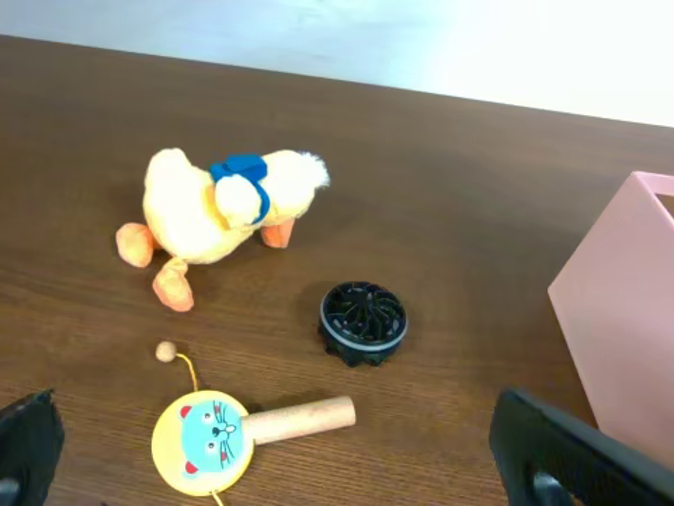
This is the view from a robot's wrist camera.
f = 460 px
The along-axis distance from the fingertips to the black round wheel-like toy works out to 15.2cm.
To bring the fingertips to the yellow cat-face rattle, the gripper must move 3.4cm left, 10.4cm down and 9.0cm forward.
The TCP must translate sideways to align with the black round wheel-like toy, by 5.0cm right.
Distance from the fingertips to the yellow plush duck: 19.9cm.
